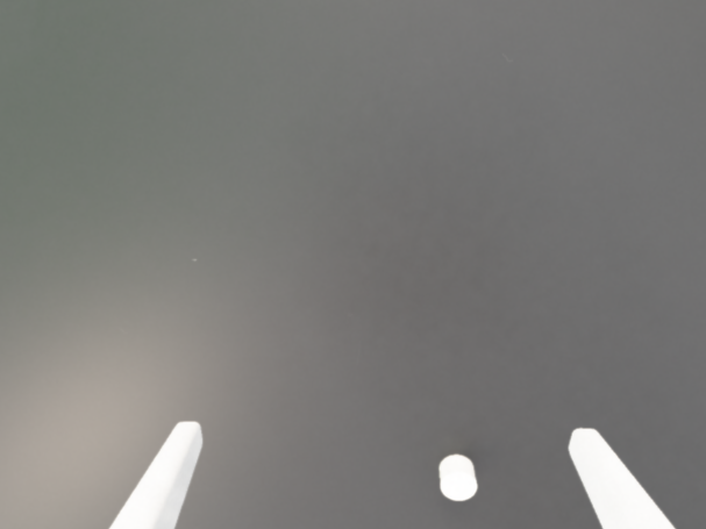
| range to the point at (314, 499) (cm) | 26.2 |
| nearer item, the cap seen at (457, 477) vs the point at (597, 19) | point at (597, 19) |
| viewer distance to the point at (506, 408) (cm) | 23.3 |
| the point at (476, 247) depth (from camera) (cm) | 20.9 |
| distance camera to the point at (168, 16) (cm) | 19.2 |
